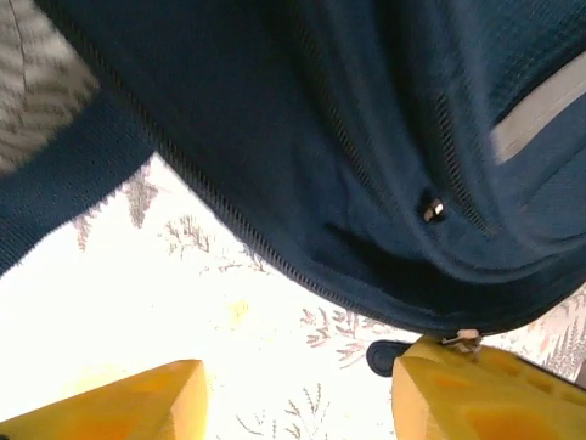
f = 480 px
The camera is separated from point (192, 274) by 18 centimeters.
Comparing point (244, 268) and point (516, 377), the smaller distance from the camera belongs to point (516, 377).
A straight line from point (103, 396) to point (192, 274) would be 11 centimeters long.
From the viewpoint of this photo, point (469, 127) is 10 centimeters away.
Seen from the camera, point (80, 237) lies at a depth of 15 centimeters.
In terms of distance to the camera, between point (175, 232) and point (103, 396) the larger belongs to point (175, 232).
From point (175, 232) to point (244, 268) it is 4 centimeters.
